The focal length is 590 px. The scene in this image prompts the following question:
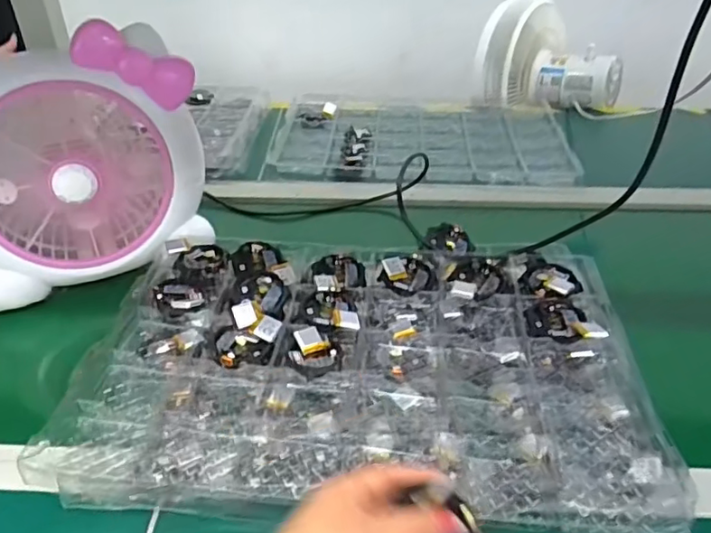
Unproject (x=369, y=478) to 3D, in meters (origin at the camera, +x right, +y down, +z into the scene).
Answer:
(0.008, 0.124, 0.346)

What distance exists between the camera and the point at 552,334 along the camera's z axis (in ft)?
1.71

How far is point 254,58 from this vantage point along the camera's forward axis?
224.2cm

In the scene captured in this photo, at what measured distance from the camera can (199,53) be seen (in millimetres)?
2267

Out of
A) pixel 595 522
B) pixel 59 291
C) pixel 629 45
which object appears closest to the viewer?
pixel 595 522

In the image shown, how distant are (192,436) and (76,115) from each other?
1.279 ft

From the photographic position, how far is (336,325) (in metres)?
0.52

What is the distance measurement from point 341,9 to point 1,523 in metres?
1.93

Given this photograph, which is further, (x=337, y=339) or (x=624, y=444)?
(x=337, y=339)

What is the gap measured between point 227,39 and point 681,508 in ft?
7.28

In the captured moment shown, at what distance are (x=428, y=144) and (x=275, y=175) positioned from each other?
0.25 meters

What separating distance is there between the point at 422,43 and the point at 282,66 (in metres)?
0.58

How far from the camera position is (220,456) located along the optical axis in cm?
43.6

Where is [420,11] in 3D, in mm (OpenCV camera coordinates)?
(202, -796, 1874)

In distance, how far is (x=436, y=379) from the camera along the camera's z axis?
0.51 meters

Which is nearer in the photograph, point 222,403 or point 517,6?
point 222,403

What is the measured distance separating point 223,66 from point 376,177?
5.481 feet

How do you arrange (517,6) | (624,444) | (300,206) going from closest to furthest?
(624,444) → (300,206) → (517,6)

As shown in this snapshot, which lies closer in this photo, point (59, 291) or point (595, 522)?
point (595, 522)

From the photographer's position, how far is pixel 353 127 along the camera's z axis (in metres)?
0.98

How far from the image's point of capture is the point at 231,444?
43.9 cm

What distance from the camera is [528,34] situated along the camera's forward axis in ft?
3.83

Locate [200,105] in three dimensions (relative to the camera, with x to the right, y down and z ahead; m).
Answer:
(-0.269, -0.279, 1.025)
